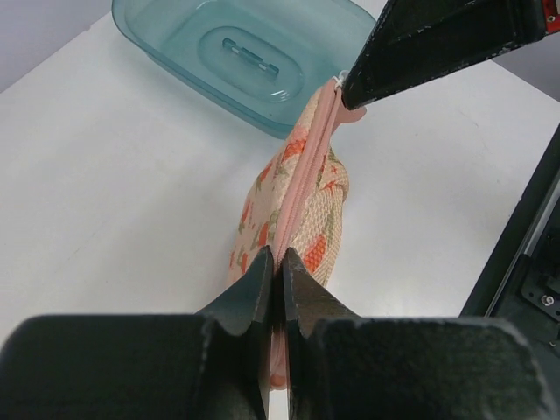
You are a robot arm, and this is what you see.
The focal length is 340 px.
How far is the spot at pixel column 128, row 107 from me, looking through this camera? 19.7 in
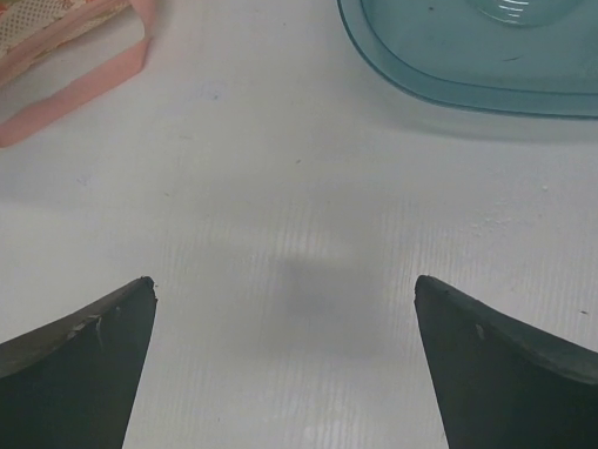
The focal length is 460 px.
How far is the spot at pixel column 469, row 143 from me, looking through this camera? 12.2 in
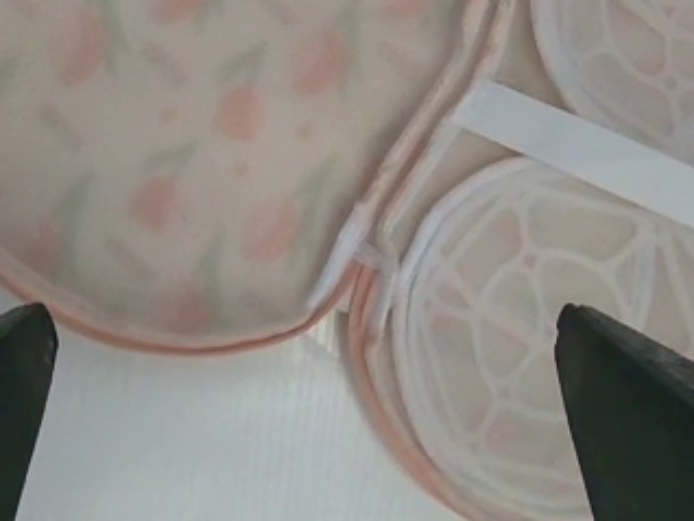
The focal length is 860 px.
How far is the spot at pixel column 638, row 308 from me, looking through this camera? 15.2 in
